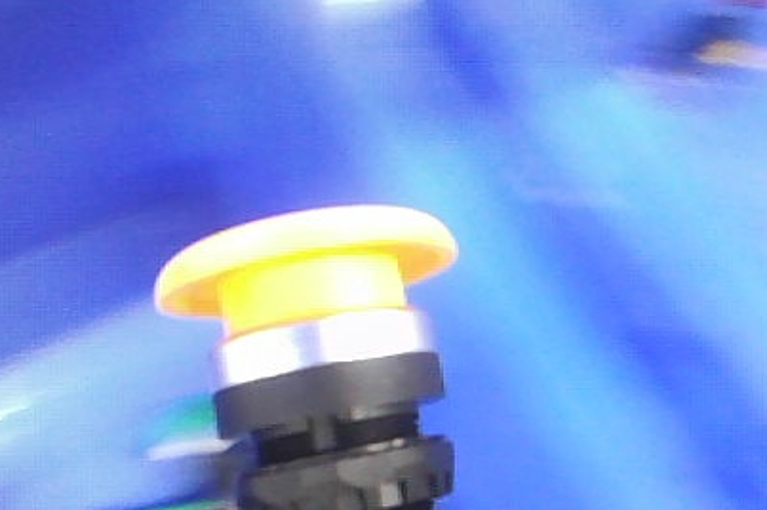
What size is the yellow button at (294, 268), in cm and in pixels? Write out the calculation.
Actual size: about 3.7 cm
Opposite edges: (156, 292), (453, 241)
Size in pixels = sqrt((453 - 156)^2 + (292 - 241)^2) = 301 px
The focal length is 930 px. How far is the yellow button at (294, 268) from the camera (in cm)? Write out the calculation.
Depth = focal length * actual size / size in pixels = 930 * 3.7 / 301 = 11.4 cm
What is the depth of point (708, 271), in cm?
25.3
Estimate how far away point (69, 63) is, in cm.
33.1
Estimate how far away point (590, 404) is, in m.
0.234
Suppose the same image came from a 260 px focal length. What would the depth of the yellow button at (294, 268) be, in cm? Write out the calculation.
Depth = focal length * actual size / size in pixels = 260 * 3.7 / 301 = 3.2 cm
